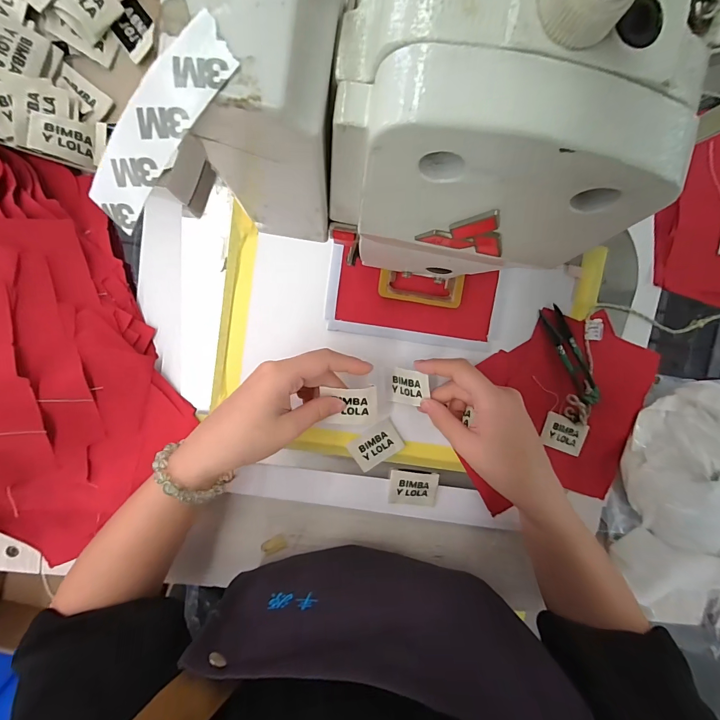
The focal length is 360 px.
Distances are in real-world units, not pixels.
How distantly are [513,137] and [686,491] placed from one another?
398 mm

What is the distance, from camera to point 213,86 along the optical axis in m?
0.098

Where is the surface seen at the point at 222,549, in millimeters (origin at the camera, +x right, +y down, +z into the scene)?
(-146, 203, 373)

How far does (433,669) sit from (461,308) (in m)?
0.288

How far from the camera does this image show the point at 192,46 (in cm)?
9.7

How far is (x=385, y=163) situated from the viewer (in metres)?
0.112

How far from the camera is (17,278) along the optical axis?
28.7cm

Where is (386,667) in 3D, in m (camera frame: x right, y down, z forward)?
(0.017, 0.198, 0.220)

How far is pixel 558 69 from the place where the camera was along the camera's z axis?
9.2 cm

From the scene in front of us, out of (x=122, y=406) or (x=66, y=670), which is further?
(x=122, y=406)

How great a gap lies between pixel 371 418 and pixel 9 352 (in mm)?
286

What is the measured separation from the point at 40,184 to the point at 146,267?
3.88 inches

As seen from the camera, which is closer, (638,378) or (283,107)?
(283,107)

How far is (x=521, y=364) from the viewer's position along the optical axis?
0.366 meters

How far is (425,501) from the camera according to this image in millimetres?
364

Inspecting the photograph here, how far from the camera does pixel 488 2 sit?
0.092 meters

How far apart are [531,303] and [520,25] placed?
12.00 inches

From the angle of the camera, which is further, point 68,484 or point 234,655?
point 68,484

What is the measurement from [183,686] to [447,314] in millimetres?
338

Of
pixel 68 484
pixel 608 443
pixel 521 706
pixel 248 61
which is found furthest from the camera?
pixel 608 443

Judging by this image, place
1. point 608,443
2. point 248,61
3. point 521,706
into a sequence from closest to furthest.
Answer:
point 248,61 < point 521,706 < point 608,443

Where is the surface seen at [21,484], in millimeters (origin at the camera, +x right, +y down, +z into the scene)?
(-291, 108, 306)

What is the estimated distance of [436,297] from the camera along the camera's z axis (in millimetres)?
351
